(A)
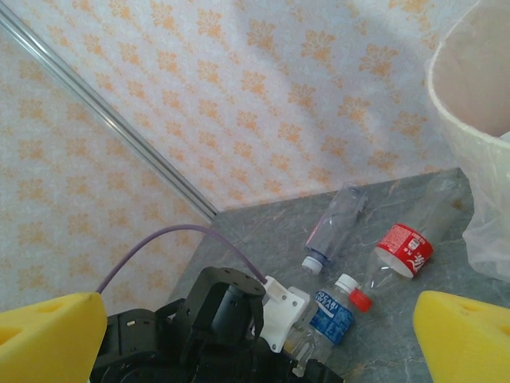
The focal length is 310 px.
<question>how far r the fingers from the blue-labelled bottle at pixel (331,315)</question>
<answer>about 14.5in</answer>
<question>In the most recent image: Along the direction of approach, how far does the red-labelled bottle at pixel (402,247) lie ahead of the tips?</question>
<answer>about 10.5in</answer>
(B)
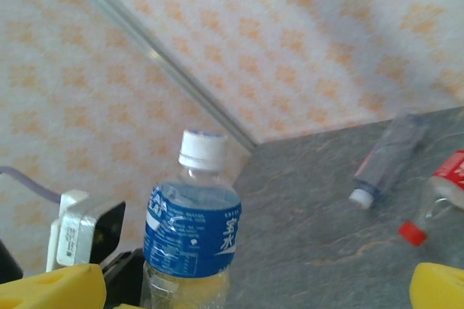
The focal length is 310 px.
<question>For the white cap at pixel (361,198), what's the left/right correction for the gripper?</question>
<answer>right: 6.3in</answer>
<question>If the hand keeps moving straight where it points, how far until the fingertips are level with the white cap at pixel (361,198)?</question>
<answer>about 12.9in</answer>
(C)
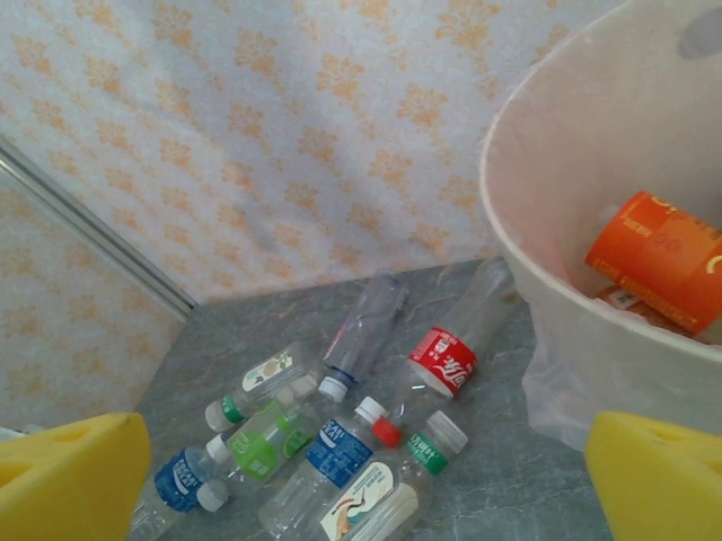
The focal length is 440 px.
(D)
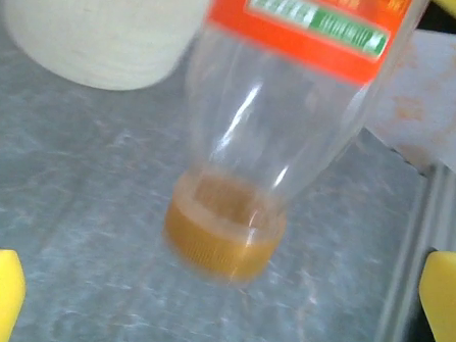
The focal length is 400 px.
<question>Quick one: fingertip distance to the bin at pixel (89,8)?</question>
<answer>about 12.7in</answer>
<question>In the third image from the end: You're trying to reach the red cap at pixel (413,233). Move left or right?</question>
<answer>right</answer>
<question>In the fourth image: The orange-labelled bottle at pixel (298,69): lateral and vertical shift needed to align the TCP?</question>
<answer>right: 0.8in / up: 1.5in</answer>
